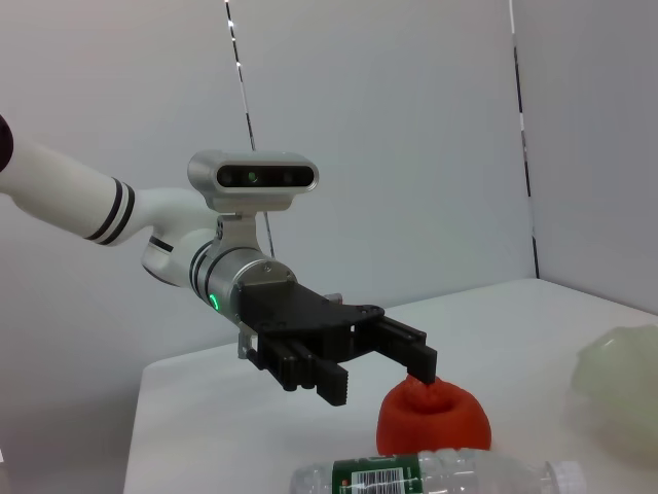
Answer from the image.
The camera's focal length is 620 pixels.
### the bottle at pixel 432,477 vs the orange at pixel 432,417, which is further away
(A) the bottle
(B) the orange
(B) the orange

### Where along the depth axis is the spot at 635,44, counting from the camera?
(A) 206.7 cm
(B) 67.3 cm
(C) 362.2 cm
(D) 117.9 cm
(B) 67.3 cm

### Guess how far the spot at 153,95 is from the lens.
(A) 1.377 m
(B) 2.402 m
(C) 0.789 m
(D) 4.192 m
(C) 0.789 m

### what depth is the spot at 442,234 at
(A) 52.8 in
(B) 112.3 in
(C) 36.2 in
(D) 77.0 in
(C) 36.2 in

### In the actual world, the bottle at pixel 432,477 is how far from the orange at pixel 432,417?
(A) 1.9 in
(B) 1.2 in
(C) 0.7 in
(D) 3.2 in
(D) 3.2 in

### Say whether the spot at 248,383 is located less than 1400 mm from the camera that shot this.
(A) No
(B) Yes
(B) Yes

